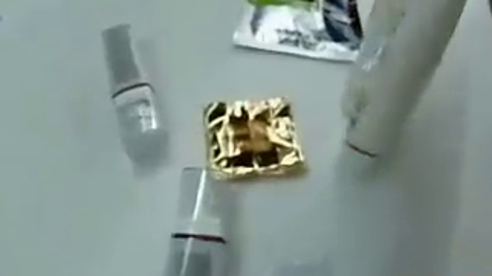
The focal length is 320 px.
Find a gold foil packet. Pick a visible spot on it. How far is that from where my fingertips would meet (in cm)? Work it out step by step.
Where the fingertips would meet: at (222, 275), depth ≈ 12.4 cm
Gold foil packet: at (252, 141), depth ≈ 21.6 cm
Forward = object depth - fingertip depth = 21.6 - 12.4 = 9.2 cm
Right of the fingertips ≈ 1.9 cm
Down from the fingertips ≈ -5.7 cm
Distance = √(forward² + right² + down²) = √(9.2² + 1.9² + (-5.7)²) = 11.0 cm
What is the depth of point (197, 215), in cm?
16.5
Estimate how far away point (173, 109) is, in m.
0.234
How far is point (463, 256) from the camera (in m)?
0.169
